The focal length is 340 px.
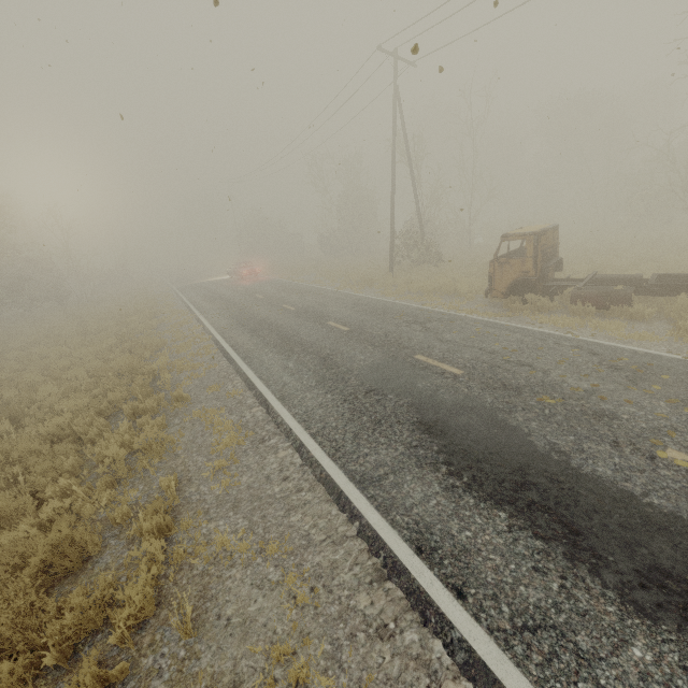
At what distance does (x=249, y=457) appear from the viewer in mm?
6227

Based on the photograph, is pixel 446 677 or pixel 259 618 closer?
pixel 446 677

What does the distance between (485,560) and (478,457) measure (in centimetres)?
160

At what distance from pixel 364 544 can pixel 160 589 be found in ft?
8.08

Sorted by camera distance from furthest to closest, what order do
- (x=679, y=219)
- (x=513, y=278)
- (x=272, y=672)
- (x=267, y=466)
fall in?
(x=679, y=219), (x=513, y=278), (x=267, y=466), (x=272, y=672)

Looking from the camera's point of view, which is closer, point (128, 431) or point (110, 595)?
point (110, 595)

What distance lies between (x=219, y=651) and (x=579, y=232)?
3212 centimetres

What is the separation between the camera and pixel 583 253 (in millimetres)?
19344

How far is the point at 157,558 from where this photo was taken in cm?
424

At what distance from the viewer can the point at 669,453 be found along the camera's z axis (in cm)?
450

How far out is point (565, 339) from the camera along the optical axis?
8.64 meters

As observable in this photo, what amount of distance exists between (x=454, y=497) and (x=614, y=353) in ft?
18.8

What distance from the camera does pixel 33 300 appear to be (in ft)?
87.5

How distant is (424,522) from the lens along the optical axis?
4.17m

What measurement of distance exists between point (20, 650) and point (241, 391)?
5.66m

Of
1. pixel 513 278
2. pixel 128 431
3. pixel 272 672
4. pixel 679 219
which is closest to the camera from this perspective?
pixel 272 672

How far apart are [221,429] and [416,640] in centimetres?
525

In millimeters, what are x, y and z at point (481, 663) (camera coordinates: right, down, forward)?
(1141, 2662, 2863)

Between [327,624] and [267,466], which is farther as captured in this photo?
[267,466]

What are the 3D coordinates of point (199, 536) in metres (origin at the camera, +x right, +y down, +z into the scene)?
(-1.97, 2.63, 4.69)

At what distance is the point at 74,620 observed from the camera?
11.7 feet
